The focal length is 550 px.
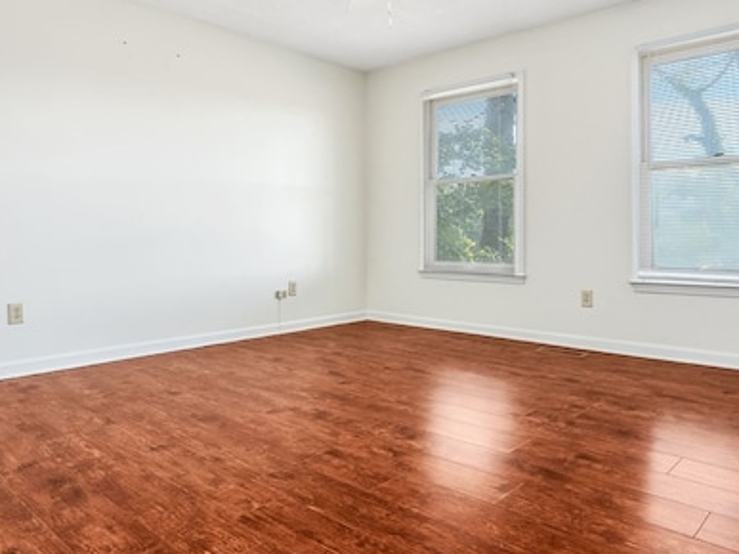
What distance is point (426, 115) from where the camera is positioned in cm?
497

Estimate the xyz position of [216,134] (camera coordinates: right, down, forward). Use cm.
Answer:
(-117, -110, 422)

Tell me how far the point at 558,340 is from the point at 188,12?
360 centimetres

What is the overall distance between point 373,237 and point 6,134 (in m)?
3.13

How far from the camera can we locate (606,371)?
3390 millimetres

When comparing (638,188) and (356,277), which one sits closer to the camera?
(638,188)

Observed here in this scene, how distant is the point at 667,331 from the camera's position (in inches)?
145

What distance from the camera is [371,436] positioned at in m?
2.32

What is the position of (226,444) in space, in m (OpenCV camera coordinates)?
(-0.57, 0.67, 2.26)

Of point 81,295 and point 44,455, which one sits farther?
point 81,295

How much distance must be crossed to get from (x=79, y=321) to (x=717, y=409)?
3643 millimetres

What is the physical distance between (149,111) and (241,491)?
2.94 meters

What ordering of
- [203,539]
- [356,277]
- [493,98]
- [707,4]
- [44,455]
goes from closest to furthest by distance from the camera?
[203,539] → [44,455] → [707,4] → [493,98] → [356,277]

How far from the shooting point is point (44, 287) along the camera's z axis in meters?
3.41

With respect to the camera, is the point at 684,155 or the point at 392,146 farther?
the point at 392,146

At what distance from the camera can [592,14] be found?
152 inches

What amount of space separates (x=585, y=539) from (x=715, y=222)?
9.04 feet

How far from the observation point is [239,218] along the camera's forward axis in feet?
14.5

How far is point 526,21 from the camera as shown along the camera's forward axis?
13.2 feet

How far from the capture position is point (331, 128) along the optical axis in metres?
5.09

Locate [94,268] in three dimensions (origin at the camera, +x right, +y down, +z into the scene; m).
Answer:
(-1.79, -0.06, 3.62)

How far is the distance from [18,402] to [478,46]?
4.05m

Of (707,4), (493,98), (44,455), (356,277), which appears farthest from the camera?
(356,277)
